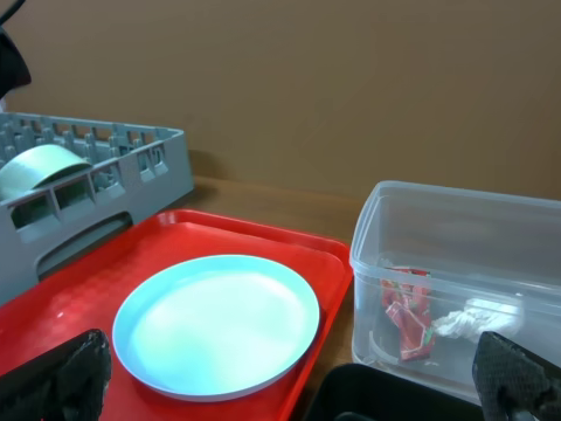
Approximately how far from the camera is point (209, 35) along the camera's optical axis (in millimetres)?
609

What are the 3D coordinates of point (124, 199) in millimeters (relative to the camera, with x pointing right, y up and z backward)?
(-213, 15, -525)

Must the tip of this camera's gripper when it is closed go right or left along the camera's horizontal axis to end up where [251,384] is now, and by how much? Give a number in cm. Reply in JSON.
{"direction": "left", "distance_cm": 2.4}

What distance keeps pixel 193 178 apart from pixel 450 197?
0.47m

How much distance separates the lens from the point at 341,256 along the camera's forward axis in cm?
46.0

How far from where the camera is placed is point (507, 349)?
0.262ft

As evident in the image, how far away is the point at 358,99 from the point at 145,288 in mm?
394

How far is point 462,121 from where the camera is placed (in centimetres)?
52.2

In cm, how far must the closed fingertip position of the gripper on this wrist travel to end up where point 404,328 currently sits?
22.1

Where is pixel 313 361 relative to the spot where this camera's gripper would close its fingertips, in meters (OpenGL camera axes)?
(0.025, -0.090, -0.215)

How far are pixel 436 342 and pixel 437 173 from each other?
1.136 feet

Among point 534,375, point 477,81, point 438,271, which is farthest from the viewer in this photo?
point 477,81

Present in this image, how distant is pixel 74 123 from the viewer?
2.402 ft

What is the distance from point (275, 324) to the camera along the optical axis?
36.0 cm

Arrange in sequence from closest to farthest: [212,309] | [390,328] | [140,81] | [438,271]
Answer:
[390,328]
[212,309]
[438,271]
[140,81]

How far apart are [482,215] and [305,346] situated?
22.9 cm

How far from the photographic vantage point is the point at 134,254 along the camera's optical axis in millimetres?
476

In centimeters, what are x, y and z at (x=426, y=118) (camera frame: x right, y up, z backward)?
(21.0, 13.3, -53.9)

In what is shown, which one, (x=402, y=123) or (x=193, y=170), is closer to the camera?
(x=402, y=123)

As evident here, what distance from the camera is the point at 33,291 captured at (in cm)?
39.3

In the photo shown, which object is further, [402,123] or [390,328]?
[402,123]

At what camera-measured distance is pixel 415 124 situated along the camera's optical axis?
0.55 m

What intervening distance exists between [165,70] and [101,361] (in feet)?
2.16

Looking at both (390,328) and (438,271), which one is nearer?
(390,328)

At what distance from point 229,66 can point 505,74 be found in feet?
1.33

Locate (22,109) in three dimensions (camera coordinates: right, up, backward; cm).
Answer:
(-56.3, 22.2, -84.0)

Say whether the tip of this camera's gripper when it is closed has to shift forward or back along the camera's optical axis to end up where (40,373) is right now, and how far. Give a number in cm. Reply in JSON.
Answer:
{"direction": "back", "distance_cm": 2.4}
